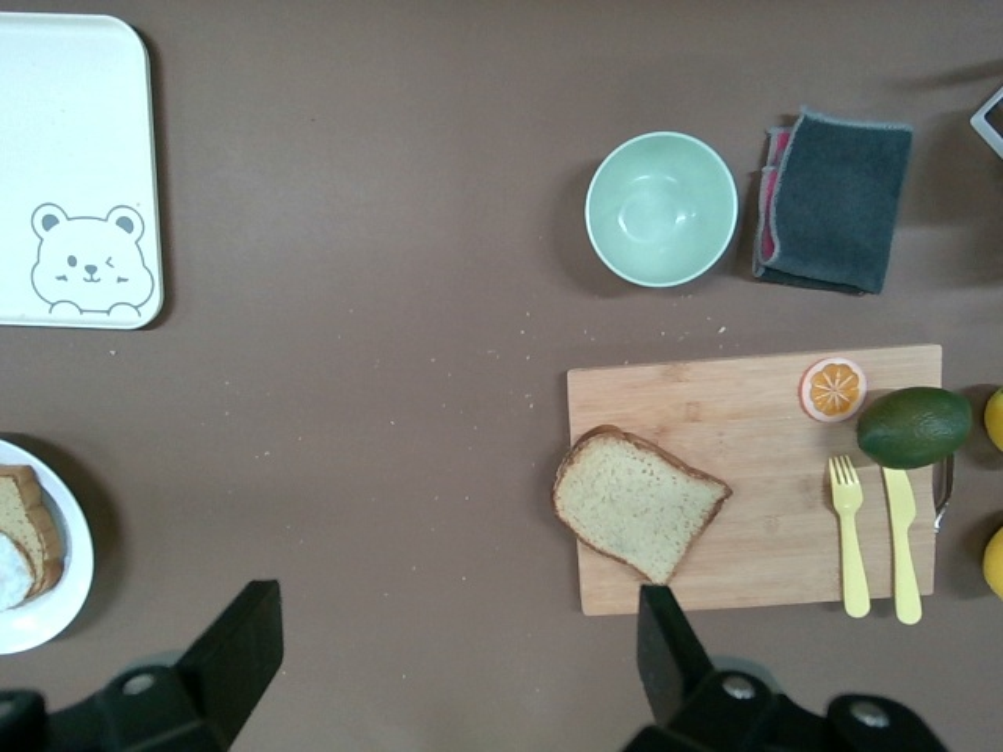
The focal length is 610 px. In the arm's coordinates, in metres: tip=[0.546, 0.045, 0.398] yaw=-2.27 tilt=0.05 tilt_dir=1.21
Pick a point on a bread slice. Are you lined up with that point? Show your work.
Bread slice: at (629, 497)
Going straight down, the gripper lands at: (511, 385)
Gap right in the image: about 0.105 m
Gap up in the image: about -0.099 m
Image right, in the arm's axes = (cos(yaw), sin(yaw)) = (cos(-2.27), sin(-2.27)) = (-0.644, -0.765)
Image up, in the arm's axes = (-sin(yaw), cos(yaw)) = (0.765, -0.644)
Move = gap right * image right + gap up * image up = 0.105 * (-0.644, -0.765) + (-0.099) * (0.765, -0.644) = (-0.143, -0.017) m
New position = tip + move = (0.546, 0.045) + (-0.143, -0.017) = (0.403, 0.028) m
Length of the move = sqrt((-0.143)^2 + (-0.017)^2) = 0.144 m
Lined up (within 0.02 m)? 0.144 >= 0.02, so no
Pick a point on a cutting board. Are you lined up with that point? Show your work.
Cutting board: at (729, 415)
Going straight down, the gripper lands at: (511, 385)
Gap right in the image: about 0.196 m
Gap up in the image: about -0.028 m
Image right, in the arm's axes = (cos(yaw), sin(yaw)) = (cos(-2.27), sin(-2.27)) = (-0.644, -0.765)
Image up, in the arm's axes = (-sin(yaw), cos(yaw)) = (0.765, -0.644)
Move = gap right * image right + gap up * image up = 0.196 * (-0.644, -0.765) + (-0.028) * (0.765, -0.644) = (-0.148, -0.132) m
New position = tip + move = (0.546, 0.045) + (-0.148, -0.132) = (0.398, -0.087) m
Length of the move = sqrt((-0.148)^2 + (-0.132)^2) = 0.198 m
Lined up (within 0.02 m)? 0.198 >= 0.02, so no
